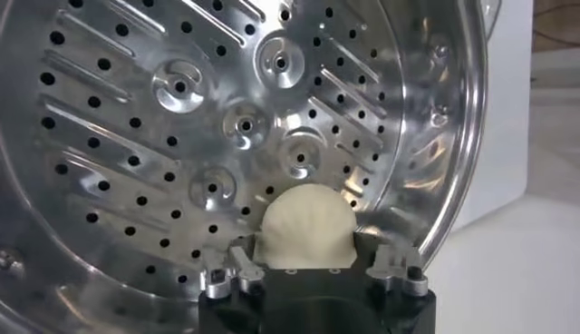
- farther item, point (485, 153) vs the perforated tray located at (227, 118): Point (485, 153).
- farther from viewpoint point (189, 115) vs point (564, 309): Point (564, 309).
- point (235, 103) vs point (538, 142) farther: Point (538, 142).
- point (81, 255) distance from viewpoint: 0.191 metres.
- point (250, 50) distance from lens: 0.206 metres.
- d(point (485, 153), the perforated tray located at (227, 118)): 0.508 metres.
